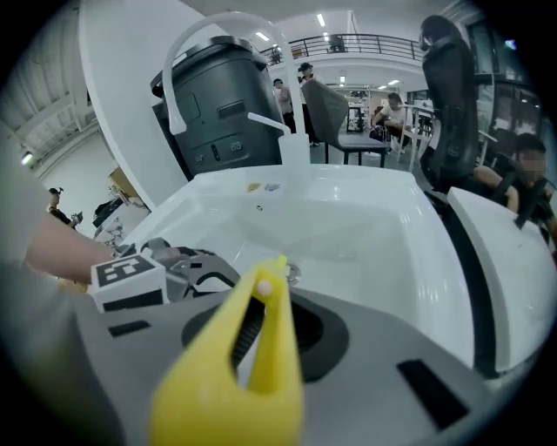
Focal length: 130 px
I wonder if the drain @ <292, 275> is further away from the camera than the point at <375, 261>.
yes
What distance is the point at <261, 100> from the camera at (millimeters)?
about 444 mm
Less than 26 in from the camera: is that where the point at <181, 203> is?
yes
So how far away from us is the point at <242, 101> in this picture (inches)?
about 16.3 in
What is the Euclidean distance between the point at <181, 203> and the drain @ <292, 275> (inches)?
about 16.5 in
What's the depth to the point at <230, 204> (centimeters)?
about 35.9 cm
